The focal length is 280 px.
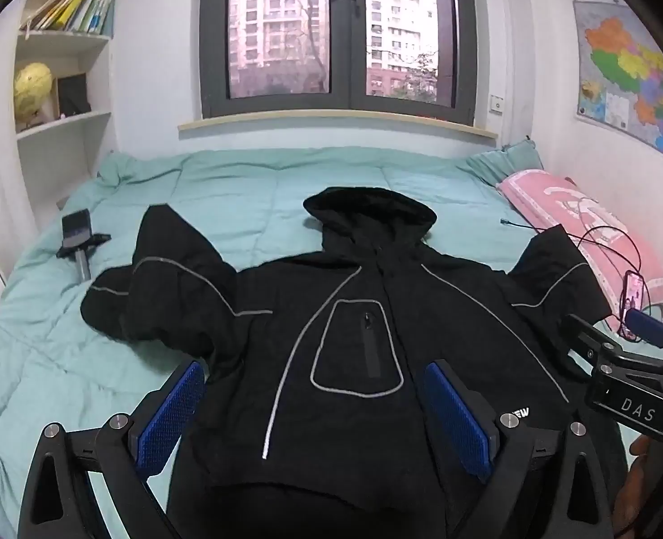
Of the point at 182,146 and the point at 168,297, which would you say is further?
the point at 182,146

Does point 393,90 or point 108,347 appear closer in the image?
point 108,347

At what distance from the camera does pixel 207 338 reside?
28.6cm

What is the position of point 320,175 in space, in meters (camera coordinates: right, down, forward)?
(-0.036, -0.319, 0.924)

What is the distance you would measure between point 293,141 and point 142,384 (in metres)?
1.00

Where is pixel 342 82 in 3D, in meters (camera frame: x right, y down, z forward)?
(0.057, -0.806, 1.019)

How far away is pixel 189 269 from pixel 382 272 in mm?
302

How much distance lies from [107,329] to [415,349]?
485 mm

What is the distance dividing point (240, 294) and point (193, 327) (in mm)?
136

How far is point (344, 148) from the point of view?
103.9cm

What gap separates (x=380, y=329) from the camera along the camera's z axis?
36.3 cm

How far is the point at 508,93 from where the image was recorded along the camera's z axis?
896 mm

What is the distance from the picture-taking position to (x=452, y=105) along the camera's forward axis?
3.558 ft

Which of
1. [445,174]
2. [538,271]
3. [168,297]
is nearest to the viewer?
[168,297]

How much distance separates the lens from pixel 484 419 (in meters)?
0.07

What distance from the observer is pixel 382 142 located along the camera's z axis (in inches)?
42.03

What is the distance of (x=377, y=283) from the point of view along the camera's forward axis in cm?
44.6

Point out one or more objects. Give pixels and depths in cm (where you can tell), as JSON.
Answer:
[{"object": "bookshelf", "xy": [61, 86]}, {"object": "teal bed", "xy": [241, 190], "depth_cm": 83.2}, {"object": "black hooded jacket", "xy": [349, 316], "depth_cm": 38.5}, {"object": "phone holder", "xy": [79, 240]}]
